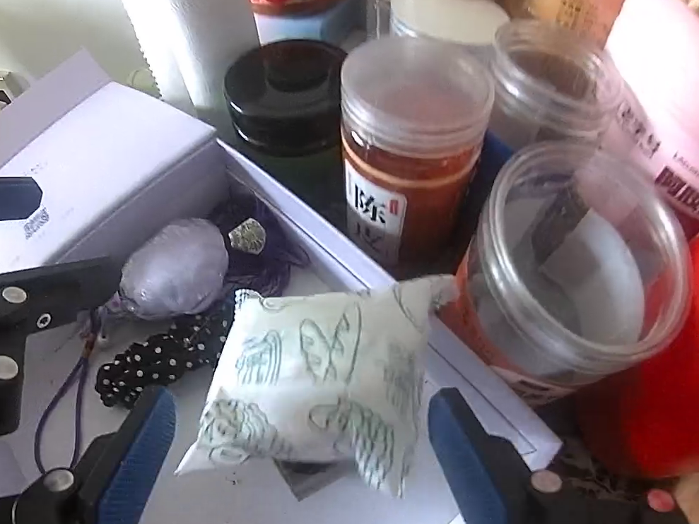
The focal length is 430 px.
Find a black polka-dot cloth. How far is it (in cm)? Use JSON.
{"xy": [191, 343], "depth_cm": 20.9}
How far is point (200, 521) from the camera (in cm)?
17.3
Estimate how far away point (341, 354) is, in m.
0.133
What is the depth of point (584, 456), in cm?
17.8
